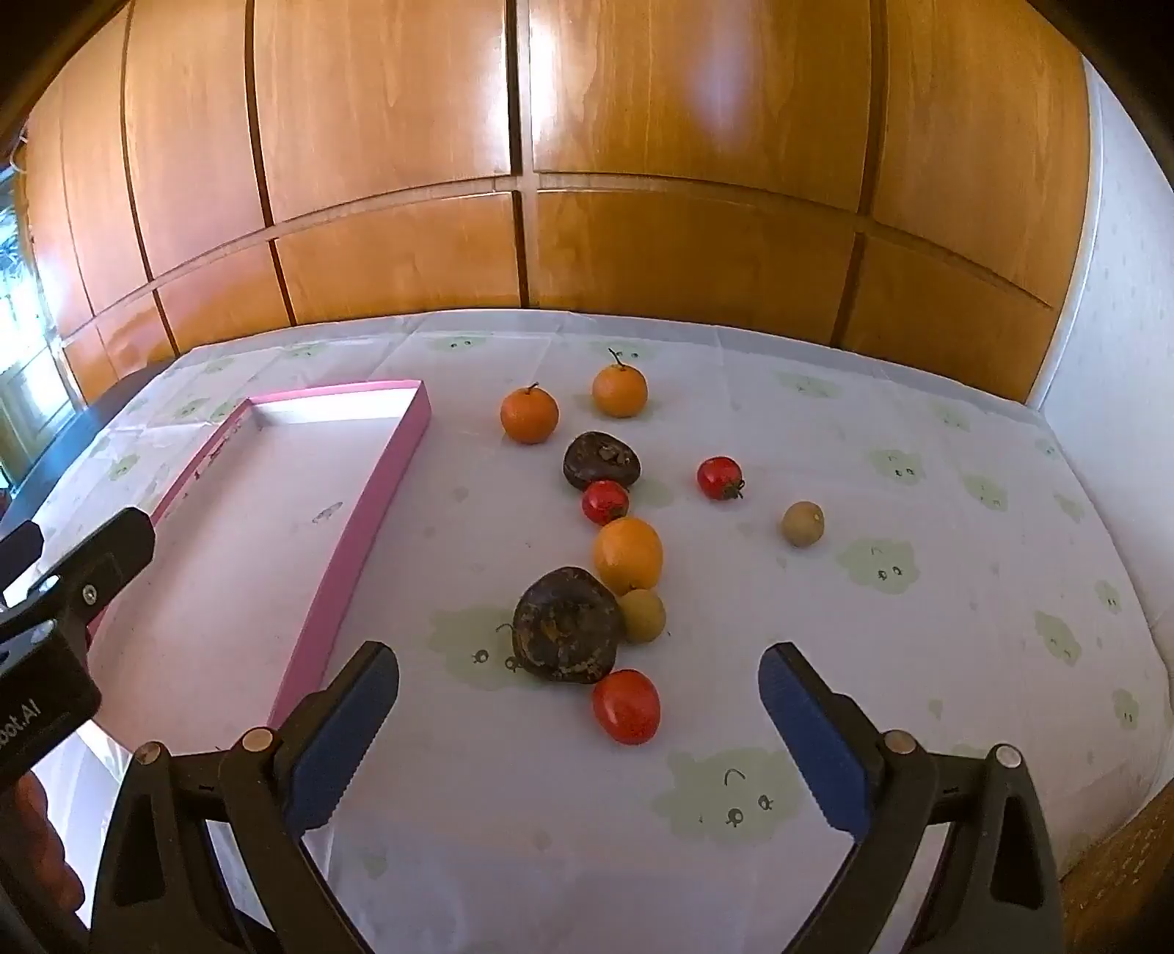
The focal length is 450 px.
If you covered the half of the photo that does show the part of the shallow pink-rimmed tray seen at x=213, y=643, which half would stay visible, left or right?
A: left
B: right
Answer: B
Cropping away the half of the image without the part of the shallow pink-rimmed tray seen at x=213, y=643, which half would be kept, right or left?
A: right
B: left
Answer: B
